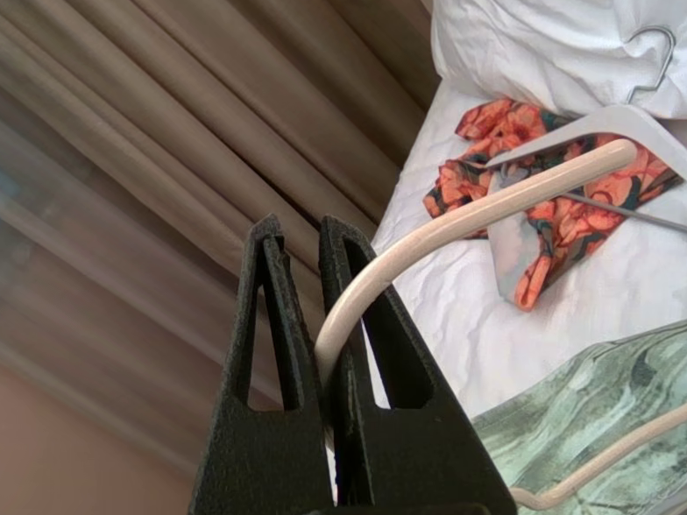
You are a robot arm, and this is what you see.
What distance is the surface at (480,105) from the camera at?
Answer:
Close to 109.8 centimeters.
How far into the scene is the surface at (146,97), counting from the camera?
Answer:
Depth: 139.6 centimeters.
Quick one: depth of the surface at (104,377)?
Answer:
Close to 139.3 centimeters.
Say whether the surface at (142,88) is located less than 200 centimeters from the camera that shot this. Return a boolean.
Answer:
true
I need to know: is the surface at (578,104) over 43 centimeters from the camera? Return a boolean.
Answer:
true
